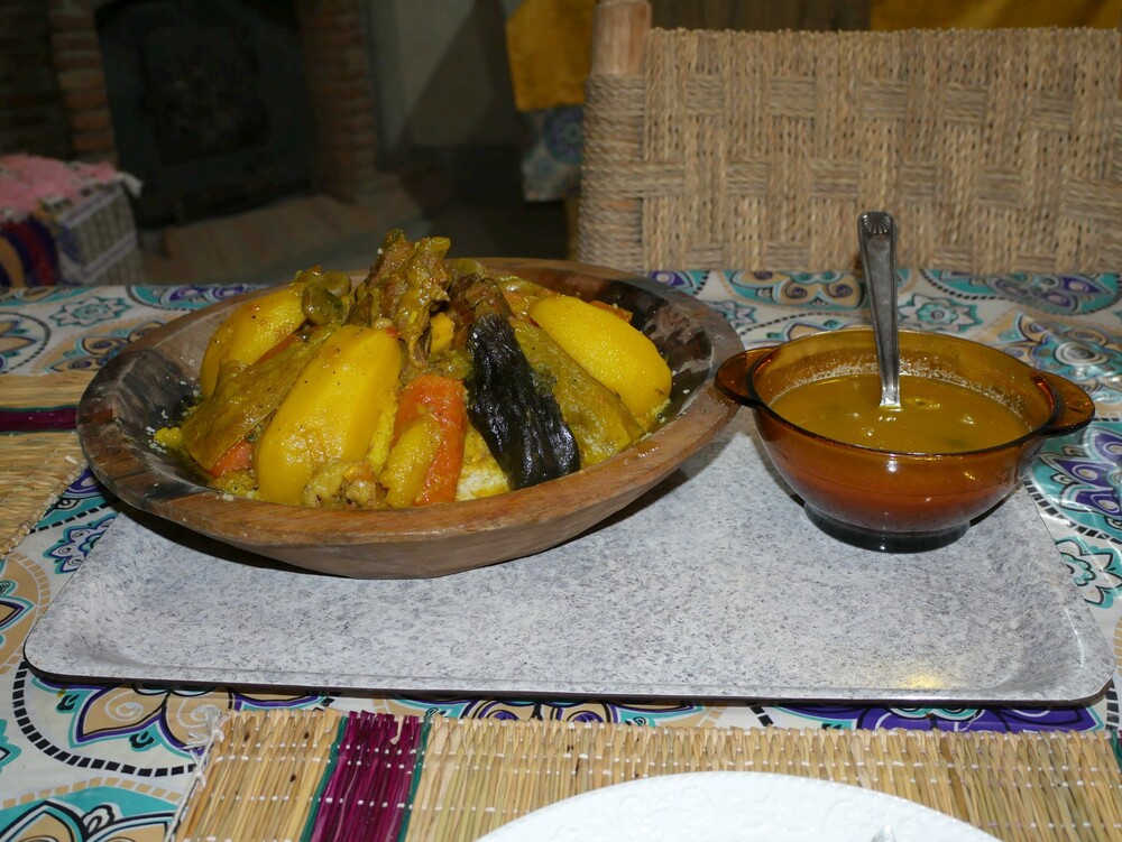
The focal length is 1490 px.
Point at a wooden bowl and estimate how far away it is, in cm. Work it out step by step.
Pixel: (419, 528)
Edge pixels: (95, 474), (737, 407)
Size in the image = sqrt((737 - 95)^2 + (474 - 407)^2) = 645 px
True size: about 26.4 cm
Distance = focal length * true size / size in the image = 1490 * 26.4 / 645 = 61.0 cm
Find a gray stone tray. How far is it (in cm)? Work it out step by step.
Pixel: (607, 608)
Edge pixels: (34, 631), (1086, 608)
Size in the image = sqrt((1086 - 34)^2 + (631 - 608)^2) = 1052 px
True size: about 43.7 cm
Distance = focal length * true size / size in the image = 1490 * 43.7 / 1052 = 61.9 cm
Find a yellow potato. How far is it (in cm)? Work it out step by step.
Pixel: (328, 410)
Edge pixels: (263, 498), (386, 332)
Size in the image = sqrt((386 - 263)^2 + (498 - 332)^2) = 207 px
True size: about 8.7 cm
Distance = focal length * true size / size in the image = 1490 * 8.7 / 207 = 62.6 cm
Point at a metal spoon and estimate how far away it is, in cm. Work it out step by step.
Pixel: (882, 294)
Edge pixels: (875, 211), (893, 406)
Size in the image = sqrt((893 - 875)^2 + (406 - 211)^2) = 196 px
True size: about 9.2 cm
Distance = focal length * true size / size in the image = 1490 * 9.2 / 196 = 69.9 cm
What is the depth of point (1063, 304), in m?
0.934
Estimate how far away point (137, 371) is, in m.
0.696
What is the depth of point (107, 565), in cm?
64.4
